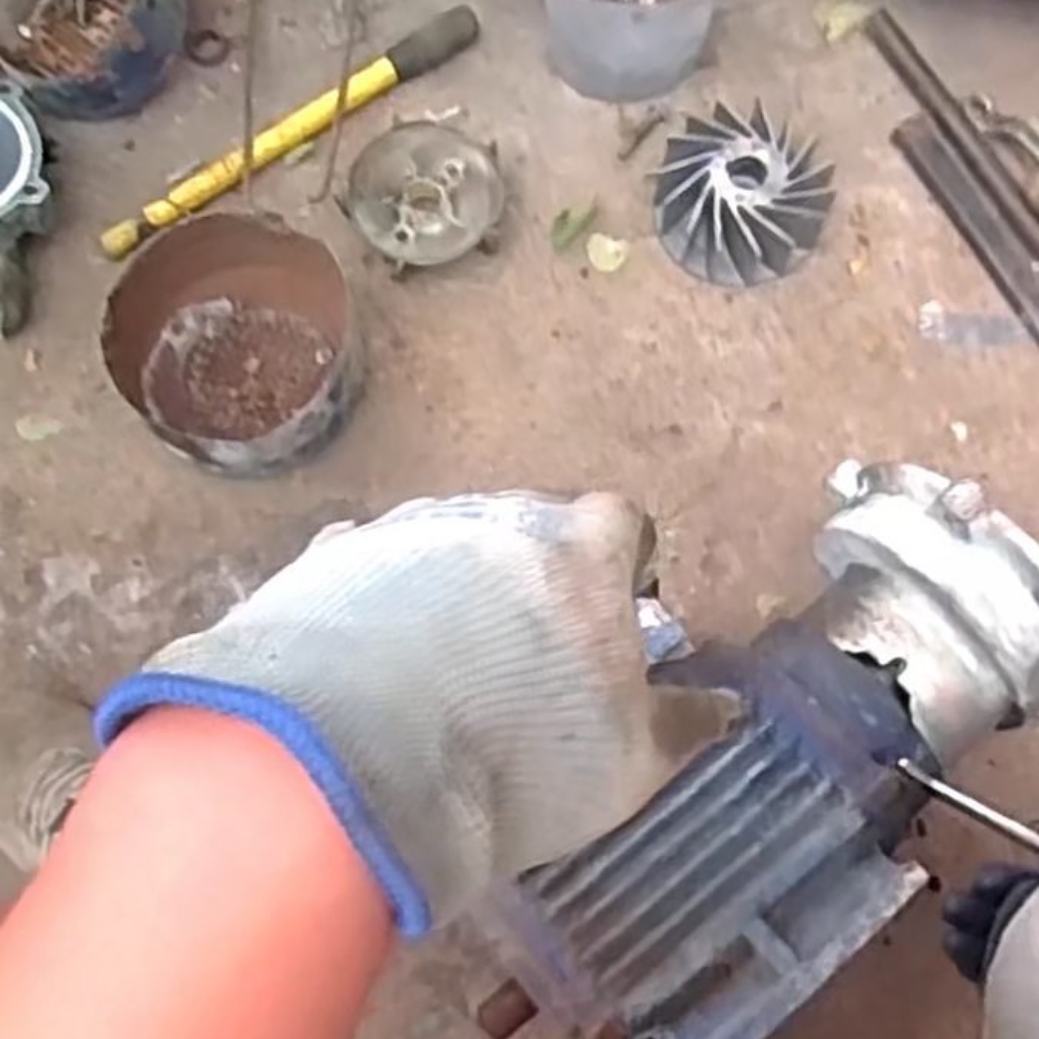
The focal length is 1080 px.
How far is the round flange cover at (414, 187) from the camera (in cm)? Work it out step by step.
Edges: (341, 199), (506, 198)
Physical span ~ 13.6 cm
Span in the image = sqrt((506 - 341)**2 + (199 - 198)**2) = 165 px
Depth = focal length * physical span / span in the image = 1080 * 13.6 / 165 = 89.0 cm
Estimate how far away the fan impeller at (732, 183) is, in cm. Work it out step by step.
Edges: (756, 100), (755, 288)
Physical span ~ 15.0 cm
Span in the image = sqrt((756 - 755)**2 + (288 - 100)**2) = 188 px
Depth = focal length * physical span / span in the image = 1080 * 15.0 / 188 = 86.2 cm
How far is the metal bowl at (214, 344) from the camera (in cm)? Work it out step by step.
Edges: (100, 344), (362, 344)
Physical span ~ 20.3 cm
Span in the image = 362 - 100 = 262 px
Depth = focal length * physical span / span in the image = 1080 * 20.3 / 262 = 83.7 cm
